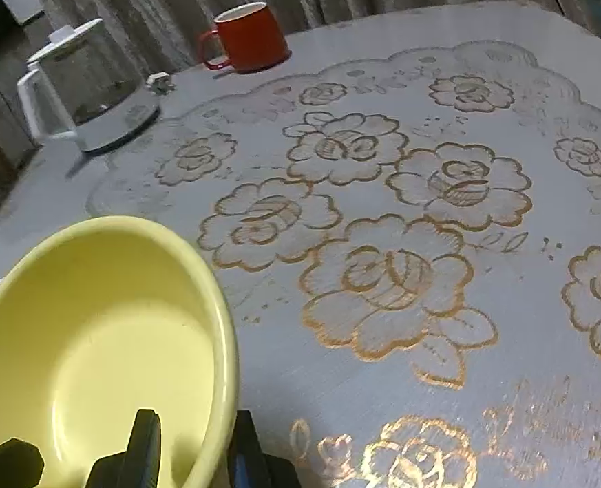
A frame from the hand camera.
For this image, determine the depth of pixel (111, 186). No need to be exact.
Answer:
Depth: 0.45 m.
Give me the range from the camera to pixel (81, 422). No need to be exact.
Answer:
Maybe 0.13 m.
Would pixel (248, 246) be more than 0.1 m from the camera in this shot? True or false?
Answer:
true
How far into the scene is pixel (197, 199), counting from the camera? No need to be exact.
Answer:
Depth: 0.38 m.
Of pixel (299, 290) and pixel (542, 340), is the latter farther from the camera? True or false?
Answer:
false
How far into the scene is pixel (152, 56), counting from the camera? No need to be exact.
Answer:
I'd estimate 1.62 m.
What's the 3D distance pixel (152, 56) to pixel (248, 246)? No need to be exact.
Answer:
I'd say 1.64 m.
